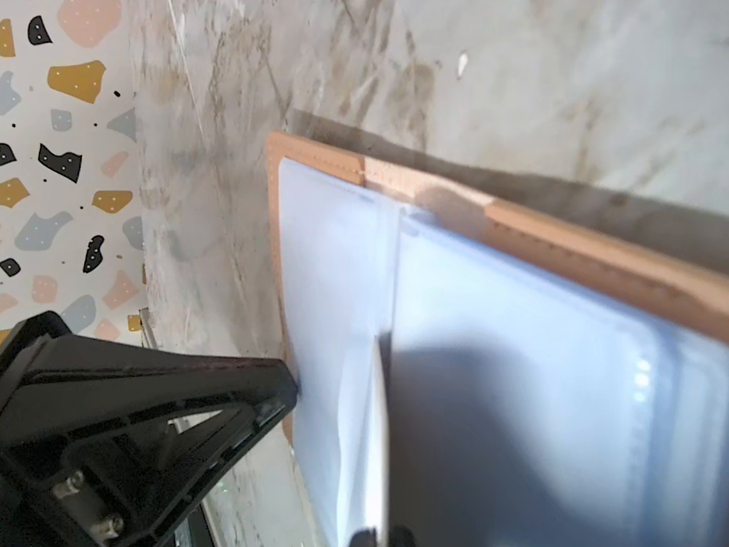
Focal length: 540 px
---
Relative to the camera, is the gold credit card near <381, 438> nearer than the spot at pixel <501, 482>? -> nope
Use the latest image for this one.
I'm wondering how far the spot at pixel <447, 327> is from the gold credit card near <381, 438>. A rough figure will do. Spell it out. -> three centimetres
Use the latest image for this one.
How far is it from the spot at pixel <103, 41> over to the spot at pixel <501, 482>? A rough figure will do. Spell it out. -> sixty-one centimetres
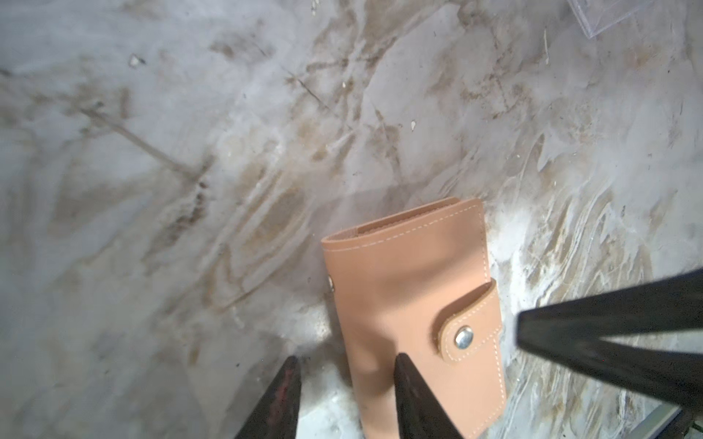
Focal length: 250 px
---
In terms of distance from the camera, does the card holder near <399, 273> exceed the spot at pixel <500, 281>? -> nope
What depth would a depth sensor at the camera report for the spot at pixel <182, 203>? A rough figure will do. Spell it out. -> eight centimetres
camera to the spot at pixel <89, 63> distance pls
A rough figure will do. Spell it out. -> seven centimetres
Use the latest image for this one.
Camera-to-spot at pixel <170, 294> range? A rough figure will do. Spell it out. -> eight centimetres
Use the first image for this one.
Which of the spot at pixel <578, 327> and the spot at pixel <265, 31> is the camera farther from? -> the spot at pixel <265, 31>
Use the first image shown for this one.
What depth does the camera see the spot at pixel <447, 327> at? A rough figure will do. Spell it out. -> ten centimetres
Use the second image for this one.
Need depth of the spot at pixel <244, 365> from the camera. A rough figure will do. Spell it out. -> nine centimetres
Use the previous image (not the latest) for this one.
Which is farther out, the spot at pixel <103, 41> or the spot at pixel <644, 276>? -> the spot at pixel <103, 41>
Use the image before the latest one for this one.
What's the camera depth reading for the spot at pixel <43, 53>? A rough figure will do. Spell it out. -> fifty-four centimetres
